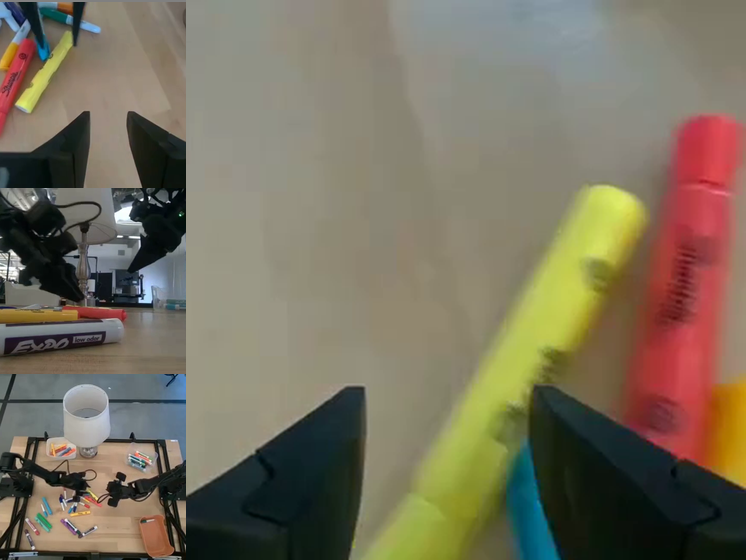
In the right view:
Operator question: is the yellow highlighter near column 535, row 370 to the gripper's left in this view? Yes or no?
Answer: No
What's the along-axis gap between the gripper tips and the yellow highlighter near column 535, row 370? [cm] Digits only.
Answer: 2.1
